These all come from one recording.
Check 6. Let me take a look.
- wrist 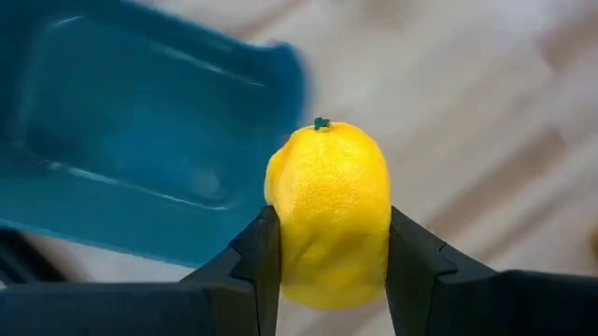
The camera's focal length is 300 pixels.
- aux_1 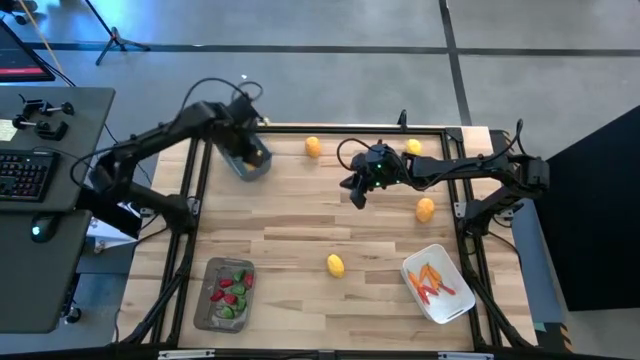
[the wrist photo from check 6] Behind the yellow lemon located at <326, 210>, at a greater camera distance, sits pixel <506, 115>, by 20.5 cm.
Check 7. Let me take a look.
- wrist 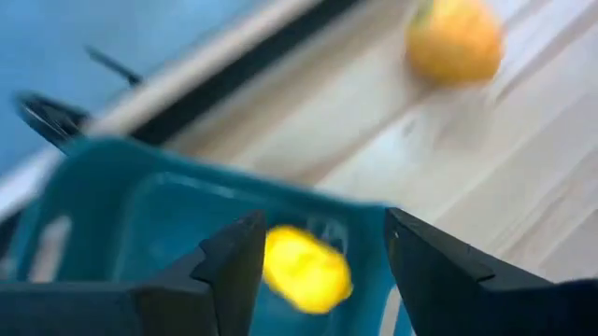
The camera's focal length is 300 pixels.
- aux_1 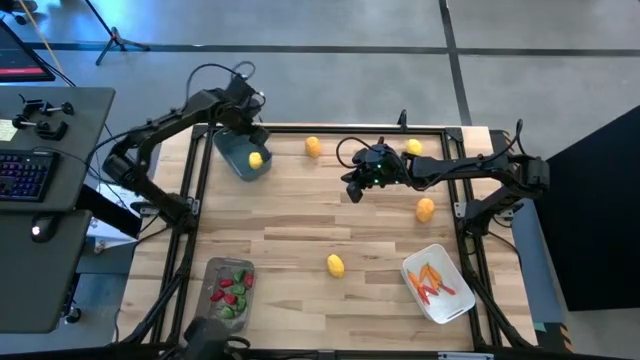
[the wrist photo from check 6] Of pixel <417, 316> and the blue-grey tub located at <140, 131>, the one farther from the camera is the blue-grey tub located at <140, 131>.
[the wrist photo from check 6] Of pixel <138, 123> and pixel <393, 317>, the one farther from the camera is pixel <138, 123>.
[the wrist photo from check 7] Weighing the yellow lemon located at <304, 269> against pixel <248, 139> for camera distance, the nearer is the yellow lemon located at <304, 269>.
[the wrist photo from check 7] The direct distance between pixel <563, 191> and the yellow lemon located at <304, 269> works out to 25.2 cm.
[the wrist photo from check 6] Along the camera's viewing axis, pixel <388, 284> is 8.5 cm out.
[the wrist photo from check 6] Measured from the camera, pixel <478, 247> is 31.0 cm away.
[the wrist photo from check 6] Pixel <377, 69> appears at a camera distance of 26.6 cm.
